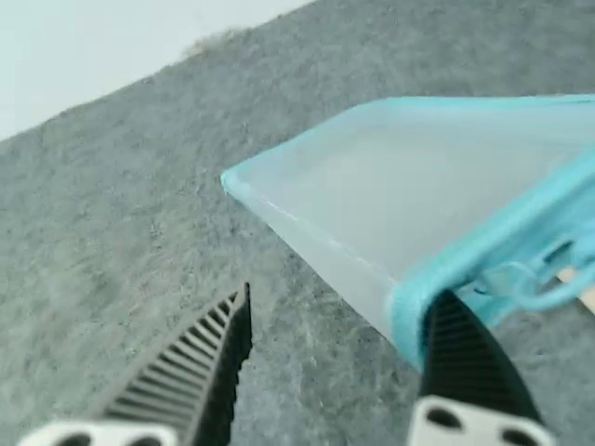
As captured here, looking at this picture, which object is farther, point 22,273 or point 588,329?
point 22,273

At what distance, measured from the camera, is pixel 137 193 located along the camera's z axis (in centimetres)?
30.9

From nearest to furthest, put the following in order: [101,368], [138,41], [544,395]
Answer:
[544,395] → [101,368] → [138,41]

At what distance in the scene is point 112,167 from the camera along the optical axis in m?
0.329

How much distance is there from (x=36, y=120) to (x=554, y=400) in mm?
427

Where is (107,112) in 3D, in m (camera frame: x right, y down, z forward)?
(-0.164, -0.099, 0.366)

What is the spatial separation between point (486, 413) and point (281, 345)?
162mm

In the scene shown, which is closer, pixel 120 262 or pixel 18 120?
pixel 120 262

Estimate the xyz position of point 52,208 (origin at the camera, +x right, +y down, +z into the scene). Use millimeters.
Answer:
(-186, -14, 321)

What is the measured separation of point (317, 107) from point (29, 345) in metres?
0.249

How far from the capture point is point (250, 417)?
215 millimetres

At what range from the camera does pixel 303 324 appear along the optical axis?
229 mm

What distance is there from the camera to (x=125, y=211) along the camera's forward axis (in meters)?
0.303

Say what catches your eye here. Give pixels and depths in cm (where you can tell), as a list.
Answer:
- grey tabletop (122, 185): 31.7 cm
- translucent turquoise zip pouch (418, 185)

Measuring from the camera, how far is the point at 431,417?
2.92 inches

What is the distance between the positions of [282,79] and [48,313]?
23.9 cm

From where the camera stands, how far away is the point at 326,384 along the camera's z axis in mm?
212

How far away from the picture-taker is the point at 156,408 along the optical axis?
0.080 metres
